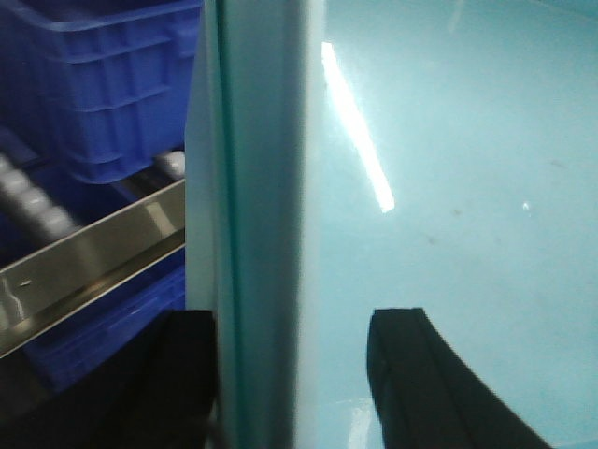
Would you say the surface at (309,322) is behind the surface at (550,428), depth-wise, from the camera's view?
no
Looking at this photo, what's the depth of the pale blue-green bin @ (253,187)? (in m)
0.094 m
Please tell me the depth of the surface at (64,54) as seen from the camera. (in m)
0.395 m
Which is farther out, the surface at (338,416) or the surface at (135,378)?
the surface at (338,416)
